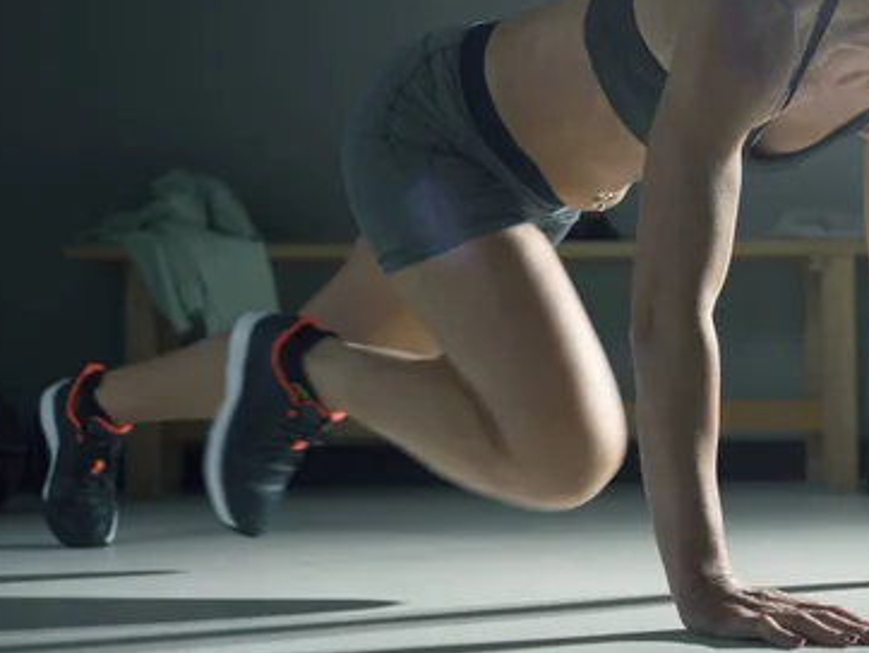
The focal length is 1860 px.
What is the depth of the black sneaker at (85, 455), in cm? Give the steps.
Edges: (87, 363), (95, 547)
Real size across the view ≈ 26.4 cm
Apparent size = √((95 - 87)² + (547 - 363)²) = 184 px
Distance = focal length × real size / apparent size = 1860 × 26.4 / 184 = 266.9 cm
